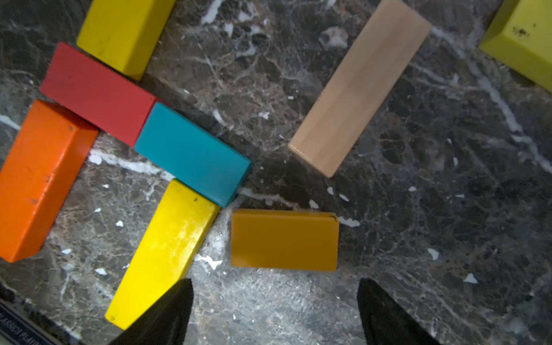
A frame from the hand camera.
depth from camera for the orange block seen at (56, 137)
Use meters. ~0.109 meters
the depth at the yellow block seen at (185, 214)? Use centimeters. ~11.0 centimeters
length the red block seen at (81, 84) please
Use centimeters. ~5.9 centimeters
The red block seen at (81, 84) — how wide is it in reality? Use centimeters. ~3.0 centimeters
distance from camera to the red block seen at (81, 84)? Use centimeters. ~10.6 centimeters
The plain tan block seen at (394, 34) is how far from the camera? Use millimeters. ~100 millimeters
